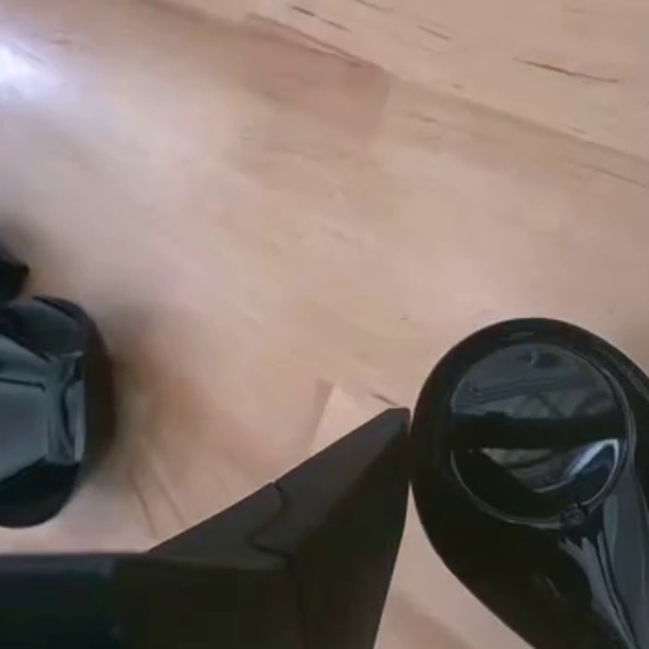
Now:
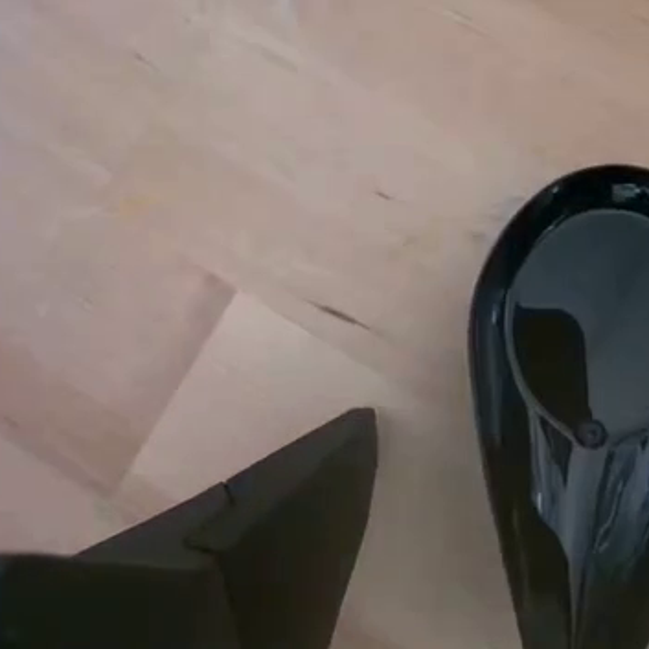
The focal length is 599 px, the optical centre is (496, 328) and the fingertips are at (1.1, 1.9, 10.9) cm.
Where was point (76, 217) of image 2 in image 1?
[255, 349]
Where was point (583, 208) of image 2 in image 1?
[496, 348]
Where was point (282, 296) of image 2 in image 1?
[356, 388]
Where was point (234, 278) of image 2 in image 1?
[332, 378]
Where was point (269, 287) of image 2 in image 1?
[349, 382]
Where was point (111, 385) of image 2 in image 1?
[279, 445]
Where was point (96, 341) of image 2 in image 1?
[271, 420]
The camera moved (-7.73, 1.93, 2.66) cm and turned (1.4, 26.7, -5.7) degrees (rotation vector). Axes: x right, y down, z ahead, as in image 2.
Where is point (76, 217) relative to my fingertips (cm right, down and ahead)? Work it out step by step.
Same point in image 1: (255, 349)
Lens distortion: small
Without the rotation = (255, 349) rotated by (-1.4, -26.7, 5.7) degrees = (-186, 324)
Shift in x = -186 − 76 = -262 px
Pixels from centre = -186 − 496 = -682 px
Depth = (focal length × move right − pixels from centre × move ahead) ÷ shift = (599 × (-7.73) − (-682) × 2.66) ÷ (-262) = (-4630.27 − (-1814.12)) ÷ (-262) = -2816.15 ÷ (-262) = 10.7 cm
Right of the camera = (x − centre x) × depth ÷ focal length = (76 − 496) × 10.7 ÷ 599 = -7.5 cm
Down from the camera = (y − centre y) × depth ÷ focal length = (217 − 328) × 10.7 ÷ 599 = -2.0 cm
From the fingertips = (right, down, depth) − fingertips = (-7.5, -2.0, 10.7) − (1.1, 1.9, 10.9) = (-8.6, -3.9, -0.2) cm
If I closed now, would that point be between the fingertips? no
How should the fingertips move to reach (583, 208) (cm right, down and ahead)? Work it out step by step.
Same point in image 1: (496, 348)
Lens distortion: small
Without the rotation = (496, 348) rotated by (-1.4, -26.7, 5.7) degrees = (192, 351)
Shift in x = 192 − 583 = -391 px
Pixels from centre = 192 − 496 = -304 px
Depth = (focal length × move right − pixels from centre × move ahead) ÷ shift = (599 × (-7.73) − (-304) × 2.66) ÷ (-391) = (-4630.27 − (-808.64)) ÷ (-391) = -3821.63 ÷ (-391) = 9.8 cm
Right of the camera = (x − centre x) × depth ÷ focal length = (583 − 496) × 9.8 ÷ 599 = 1.4 cm
Down from the camera = (y − centre y) × depth ÷ focal length = (208 − 328) × 9.8 ÷ 599 = -2.0 cm
From the fingertips = (right, down, depth) − fingertips = (1.4, -2.0, 9.8) − (1.1, 1.9, 10.9) = (0.3, -3.9, -1.1) cm
If I closed now, would that point be between the fingertips? no
